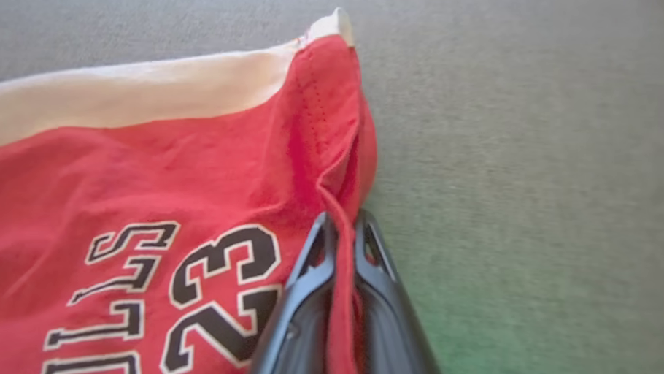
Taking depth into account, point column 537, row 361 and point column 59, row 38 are 29.5 centimetres apart.
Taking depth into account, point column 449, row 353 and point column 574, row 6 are 22.9 centimetres apart.
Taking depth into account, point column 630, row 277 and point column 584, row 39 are 14.3 centimetres apart.
